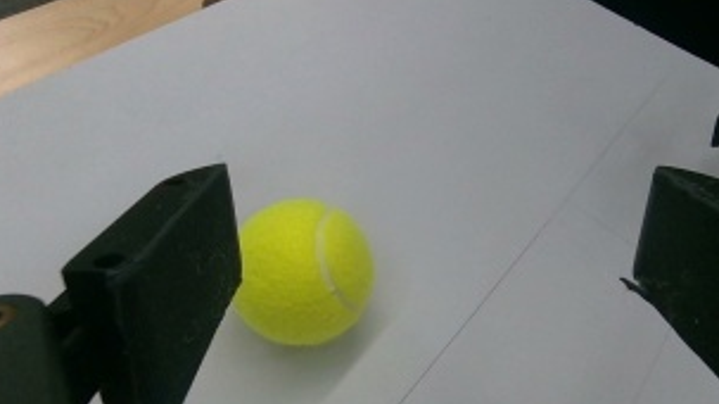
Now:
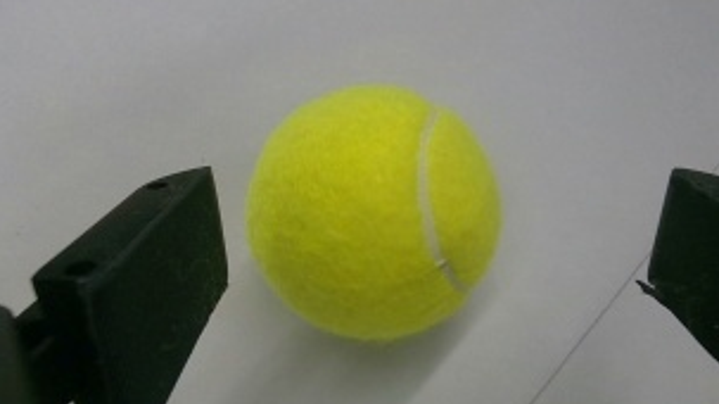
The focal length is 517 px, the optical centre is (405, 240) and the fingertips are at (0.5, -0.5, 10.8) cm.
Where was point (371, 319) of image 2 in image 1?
[297, 325]
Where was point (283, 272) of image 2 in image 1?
[247, 301]
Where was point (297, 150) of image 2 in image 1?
[253, 235]
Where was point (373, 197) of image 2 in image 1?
[292, 255]
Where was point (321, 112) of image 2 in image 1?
[266, 214]
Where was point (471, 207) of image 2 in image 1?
[349, 259]
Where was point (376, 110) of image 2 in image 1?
[294, 212]
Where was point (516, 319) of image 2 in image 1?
[400, 337]
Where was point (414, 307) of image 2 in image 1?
[320, 317]
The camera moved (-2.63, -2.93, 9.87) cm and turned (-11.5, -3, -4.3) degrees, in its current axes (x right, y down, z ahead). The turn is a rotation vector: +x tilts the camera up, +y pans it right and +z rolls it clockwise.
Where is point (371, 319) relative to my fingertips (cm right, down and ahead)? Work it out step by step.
Same point in image 1: (297, 325)
Lens distortion: small
Without the rotation = (297, 325) rotated by (11.5, 3, 4.3) degrees = (324, 213)
Shift in y = 213 - 319 = -106 px
Pixels from centre = 213 - 240 = -27 px
Depth = (focal length * move down - pixels from centre * move ahead) / shift = (517 * (-2.93) - (-27) * 9.87) / (-106) = (-1514.81 - (-266.49)) / (-106) = -1248.32 / (-106) = 11.8 cm
Right of the camera = (x - centre x) * depth / focal length = (371 - 405) * 11.8 / 517 = -0.8 cm
Down from the camera = (y - centre y) * depth / focal length = (319 - 240) * 11.8 / 517 = 1.8 cm
From the fingertips = (right, down, depth) - fingertips = (-0.8, 1.8, 11.8) - (0.5, -0.5, 10.8) = (-1.3, 2.3, 1.0) cm
Would the fingertips close on that exact spot? no
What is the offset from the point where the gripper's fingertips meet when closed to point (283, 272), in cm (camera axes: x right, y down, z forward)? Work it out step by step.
Same point in image 1: (247, 301)
Lens distortion: small
Without the rotation = (247, 301) rotated by (11.5, 3, 4.3) degrees = (276, 186)
Shift in y = 186 - 272 = -86 px
Pixels from centre = 186 - 240 = -54 px
Depth = (focal length * move down - pixels from centre * move ahead) / shift = (517 * (-2.93) - (-54) * 9.87) / (-86) = (-1514.81 - (-532.98)) / (-86) = -981.83 / (-86) = 11.4 cm
Right of the camera = (x - centre x) * depth / focal length = (283 - 405) * 11.4 / 517 = -2.7 cm
Down from the camera = (y - centre y) * depth / focal length = (272 - 240) * 11.4 / 517 = 0.7 cm
From the fingertips = (right, down, depth) - fingertips = (-2.7, 0.7, 11.4) - (0.5, -0.5, 10.8) = (-3.2, 1.2, 0.6) cm
Would the fingertips close on that exact spot? maybe
